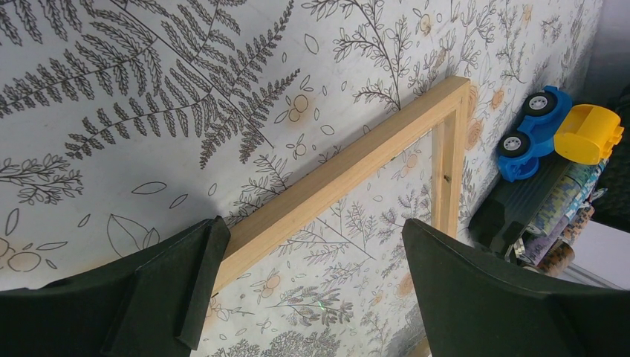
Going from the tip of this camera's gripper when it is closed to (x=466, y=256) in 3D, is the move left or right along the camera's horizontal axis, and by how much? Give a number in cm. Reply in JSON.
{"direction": "right", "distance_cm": 4.7}

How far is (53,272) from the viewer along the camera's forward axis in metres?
0.116

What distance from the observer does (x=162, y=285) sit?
9.1 cm

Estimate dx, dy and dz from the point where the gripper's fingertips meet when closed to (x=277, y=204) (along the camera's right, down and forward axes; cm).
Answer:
(-1.8, -0.7, 1.7)

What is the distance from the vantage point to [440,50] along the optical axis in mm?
204

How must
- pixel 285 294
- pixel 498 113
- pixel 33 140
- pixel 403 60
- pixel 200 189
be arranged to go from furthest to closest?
1. pixel 498 113
2. pixel 285 294
3. pixel 403 60
4. pixel 200 189
5. pixel 33 140

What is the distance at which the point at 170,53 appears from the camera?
11.0cm

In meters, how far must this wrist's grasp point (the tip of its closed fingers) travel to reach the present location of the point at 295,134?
0.044

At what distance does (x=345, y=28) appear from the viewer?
0.496ft

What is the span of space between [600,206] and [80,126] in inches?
27.92

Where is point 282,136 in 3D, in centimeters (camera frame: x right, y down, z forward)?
(-1.6, -2.2, 15.5)

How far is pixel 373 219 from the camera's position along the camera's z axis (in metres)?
0.238

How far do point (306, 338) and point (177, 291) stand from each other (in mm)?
177

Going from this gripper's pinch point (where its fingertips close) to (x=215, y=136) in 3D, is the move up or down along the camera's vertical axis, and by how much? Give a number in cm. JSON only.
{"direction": "up", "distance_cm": 3.8}

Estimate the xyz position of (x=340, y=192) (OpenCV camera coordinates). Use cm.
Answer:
(1.4, 0.6, 18.1)

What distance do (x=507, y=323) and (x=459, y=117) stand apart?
0.605 feet

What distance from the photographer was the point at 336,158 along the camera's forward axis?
183 mm

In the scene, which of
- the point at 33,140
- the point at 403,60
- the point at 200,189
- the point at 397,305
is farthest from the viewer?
the point at 397,305

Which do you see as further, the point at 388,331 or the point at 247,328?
the point at 388,331

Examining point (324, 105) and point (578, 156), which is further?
point (578, 156)

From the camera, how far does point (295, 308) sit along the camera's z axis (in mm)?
223

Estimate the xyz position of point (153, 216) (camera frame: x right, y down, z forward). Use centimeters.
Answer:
(-6.7, 1.4, 13.1)

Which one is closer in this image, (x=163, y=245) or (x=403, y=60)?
(x=163, y=245)

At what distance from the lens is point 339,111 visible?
171 mm

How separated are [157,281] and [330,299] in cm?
18.0

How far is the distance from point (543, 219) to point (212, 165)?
364mm
